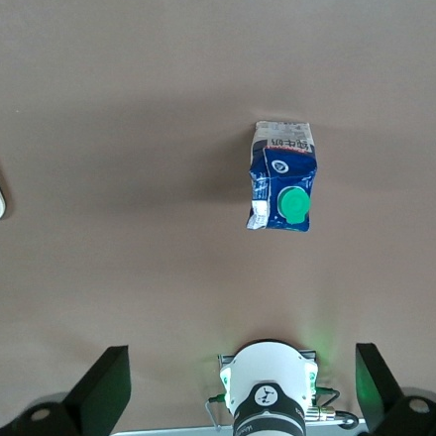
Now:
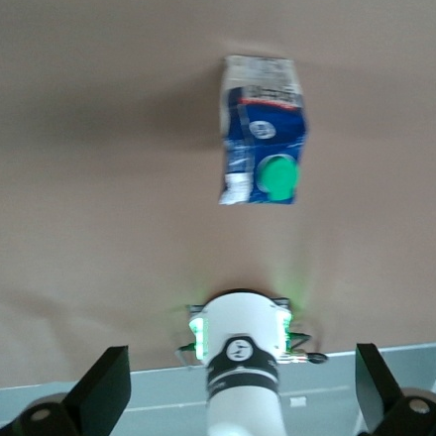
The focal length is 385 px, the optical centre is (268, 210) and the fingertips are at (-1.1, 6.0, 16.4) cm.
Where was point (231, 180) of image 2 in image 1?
[255, 206]
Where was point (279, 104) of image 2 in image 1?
[296, 149]
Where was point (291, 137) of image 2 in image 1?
[304, 172]
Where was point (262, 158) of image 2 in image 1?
[281, 189]
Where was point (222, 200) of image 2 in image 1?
[247, 225]
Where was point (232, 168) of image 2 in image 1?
[255, 196]
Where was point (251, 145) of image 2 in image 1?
[270, 176]
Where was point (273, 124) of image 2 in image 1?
[290, 162]
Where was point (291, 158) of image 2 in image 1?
[305, 189]
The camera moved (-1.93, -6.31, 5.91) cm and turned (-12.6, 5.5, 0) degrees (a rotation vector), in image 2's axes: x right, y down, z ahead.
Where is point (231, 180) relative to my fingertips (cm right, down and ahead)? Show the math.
Same point in image 1: (255, 206)
Lens distortion: small
Corrected for the turn = (255, 206) rotated by (12.6, -5.5, 0) degrees = (217, 119)
Shift in y = 119 - 180 = -61 px
Pixels from centre = 119 - 210 = -91 px
Depth = (focal length · move down - pixels from centre · move ahead) / shift = (385 · (-6.31) - (-91) · 5.91) / (-61) = (-2429.35 - (-537.81)) / (-61) = -1891.54 / (-61) = 31.0 cm
Right of the camera = (x - centre x) · depth / focal length = (231 - 268) · 31.0 / 385 = -3.0 cm
Down from the camera = (y - centre y) · depth / focal length = (180 - 210) · 31.0 / 385 = -2.4 cm
From the fingertips = (right, down, depth) - fingertips = (-3.0, -2.4, 31.0) - (-1.1, 6.0, 16.4) = (-1.9, -8.4, 14.6) cm
Would closing now pinch that exact spot? no
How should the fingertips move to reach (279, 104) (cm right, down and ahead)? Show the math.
Same point in image 1: (296, 149)
Lens distortion: small
Corrected for the turn = (296, 149) rotated by (12.6, -5.5, 0) degrees = (259, 58)
Shift in y = 58 - 104 = -46 px
Pixels from centre = 58 - 210 = -152 px
Depth = (focal length · move down - pixels from centre · move ahead) / shift = (385 · (-6.31) - (-152) · 5.91) / (-46) = (-2429.35 - (-898.32)) / (-46) = -1531.03 / (-46) = 33.3 cm
Right of the camera = (x - centre x) · depth / focal length = (279 - 268) · 33.3 / 385 = 1.0 cm
Down from the camera = (y - centre y) · depth / focal length = (104 - 210) · 33.3 / 385 = -9.2 cm
From the fingertips = (right, down, depth) - fingertips = (1.0, -9.2, 33.3) - (-1.1, 6.0, 16.4) = (2.1, -15.2, 16.9) cm
Would closing now pinch that exact spot? no
